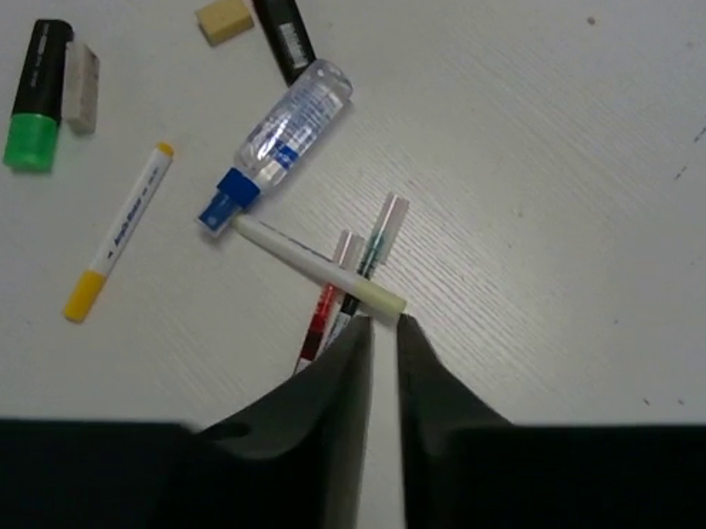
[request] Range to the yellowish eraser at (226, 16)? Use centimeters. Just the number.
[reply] 37.6
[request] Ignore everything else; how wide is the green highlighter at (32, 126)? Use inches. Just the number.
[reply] 1.0
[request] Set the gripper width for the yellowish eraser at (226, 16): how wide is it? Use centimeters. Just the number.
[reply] 3.4
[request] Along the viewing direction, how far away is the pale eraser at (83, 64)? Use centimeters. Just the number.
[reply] 35.6
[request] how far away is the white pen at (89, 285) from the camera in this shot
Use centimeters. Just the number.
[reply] 33.7
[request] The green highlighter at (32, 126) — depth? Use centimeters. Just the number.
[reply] 34.8
